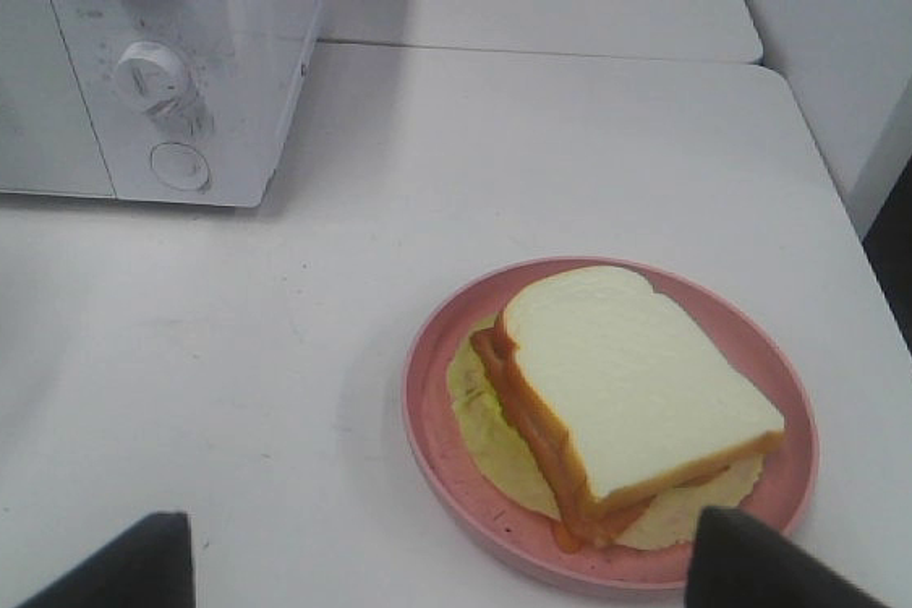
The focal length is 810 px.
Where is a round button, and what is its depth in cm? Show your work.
Pixel: (177, 162)
Edges: (151, 166), (208, 166)
Size in the image = 208 - 151 = 57 px
True size ≈ 3.5 cm
Depth = focal length · true size / size in the image = 810 · 3.5 / 57 = 49.7 cm
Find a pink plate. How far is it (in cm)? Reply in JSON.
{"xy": [515, 534], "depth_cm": 37.8}
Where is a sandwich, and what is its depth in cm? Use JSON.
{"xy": [630, 414], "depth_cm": 37.2}
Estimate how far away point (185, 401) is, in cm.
43.9
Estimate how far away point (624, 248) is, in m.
0.532
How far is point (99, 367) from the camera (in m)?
0.453
